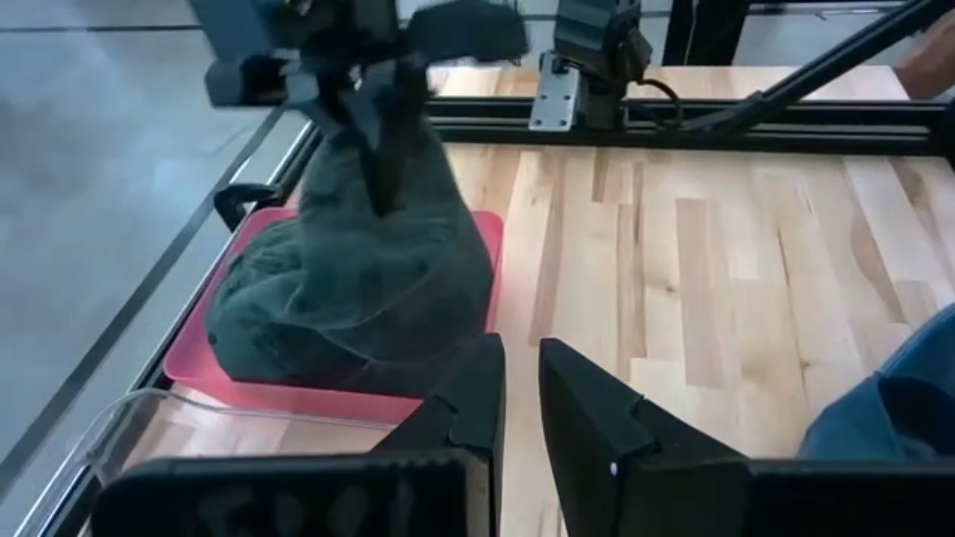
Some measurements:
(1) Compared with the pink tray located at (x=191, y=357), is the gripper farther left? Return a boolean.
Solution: False
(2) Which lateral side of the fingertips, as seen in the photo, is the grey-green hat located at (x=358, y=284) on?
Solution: Left.
